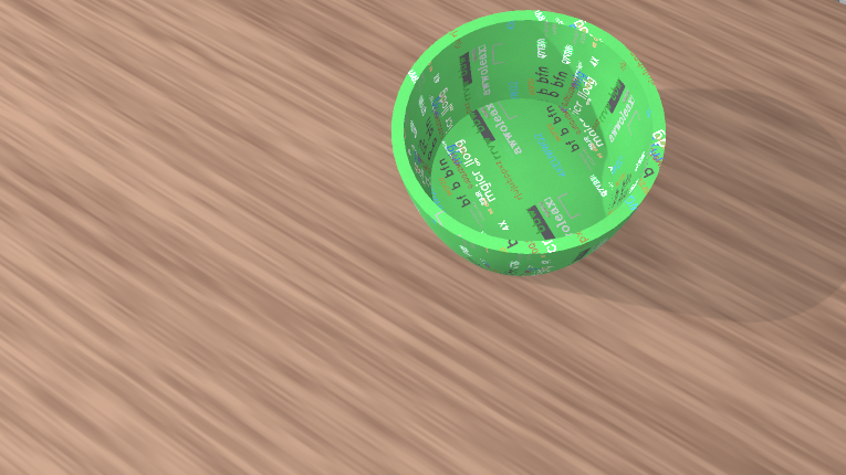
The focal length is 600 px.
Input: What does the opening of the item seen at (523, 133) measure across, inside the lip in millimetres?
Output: 92
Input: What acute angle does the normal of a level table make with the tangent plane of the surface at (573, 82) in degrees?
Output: 9
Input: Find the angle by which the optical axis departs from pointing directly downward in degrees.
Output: 21
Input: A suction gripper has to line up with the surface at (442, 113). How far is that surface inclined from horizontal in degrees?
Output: 80
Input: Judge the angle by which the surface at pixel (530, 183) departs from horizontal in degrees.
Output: 0
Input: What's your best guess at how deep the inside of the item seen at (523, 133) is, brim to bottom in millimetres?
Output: 47
